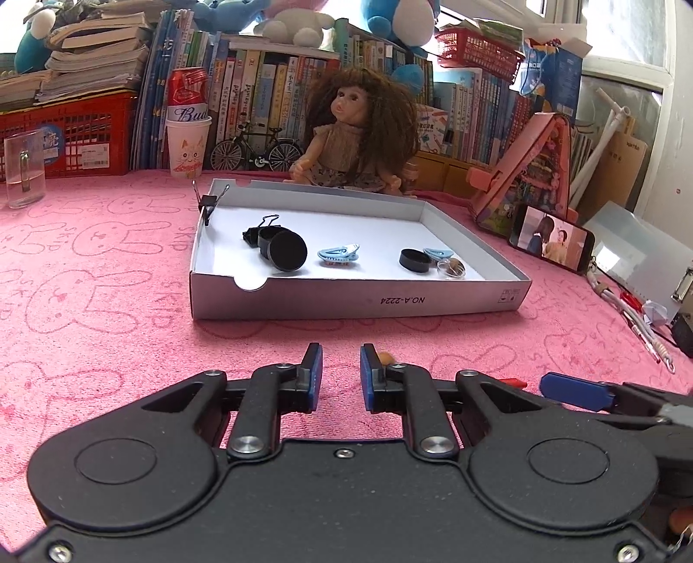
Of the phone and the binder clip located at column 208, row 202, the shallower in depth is the binder clip.
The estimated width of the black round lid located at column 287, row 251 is three centimetres.
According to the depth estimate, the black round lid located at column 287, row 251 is twenty-six centimetres from the camera.
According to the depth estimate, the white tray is eighteen centimetres from the camera.
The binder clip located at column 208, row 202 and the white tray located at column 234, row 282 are thirteen centimetres apart.
